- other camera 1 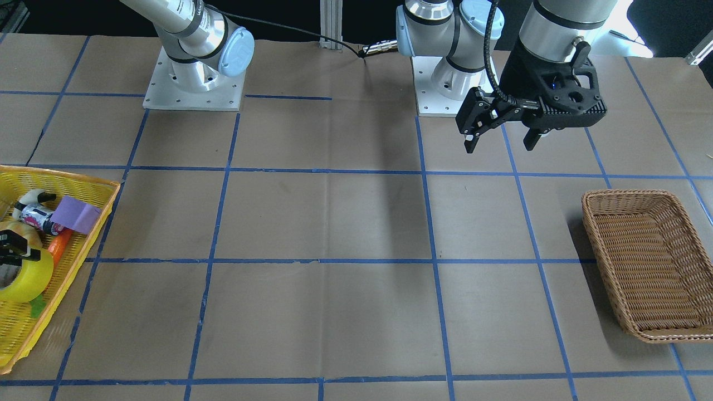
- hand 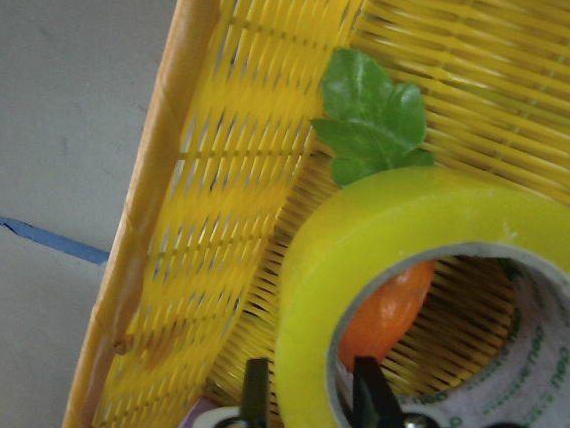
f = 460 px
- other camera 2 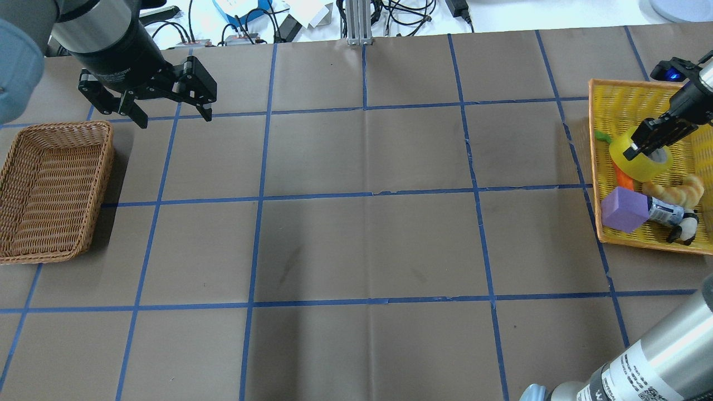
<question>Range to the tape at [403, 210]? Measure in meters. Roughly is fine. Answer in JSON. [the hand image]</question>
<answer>{"result_m": 0.12}</answer>
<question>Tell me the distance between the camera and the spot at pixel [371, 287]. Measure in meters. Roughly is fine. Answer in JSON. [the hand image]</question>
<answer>{"result_m": 0.13}</answer>
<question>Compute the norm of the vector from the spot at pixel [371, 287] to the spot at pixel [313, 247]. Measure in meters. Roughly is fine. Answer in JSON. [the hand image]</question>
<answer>{"result_m": 0.02}</answer>
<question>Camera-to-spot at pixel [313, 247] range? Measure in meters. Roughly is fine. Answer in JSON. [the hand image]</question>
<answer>{"result_m": 0.14}</answer>
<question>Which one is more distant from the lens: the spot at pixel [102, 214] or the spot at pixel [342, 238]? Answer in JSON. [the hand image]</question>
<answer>{"result": "spot at pixel [102, 214]"}</answer>
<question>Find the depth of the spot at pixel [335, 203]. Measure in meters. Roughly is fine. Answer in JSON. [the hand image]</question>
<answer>{"result_m": 0.16}</answer>
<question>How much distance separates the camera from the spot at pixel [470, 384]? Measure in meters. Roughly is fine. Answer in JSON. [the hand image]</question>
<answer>{"result_m": 0.19}</answer>
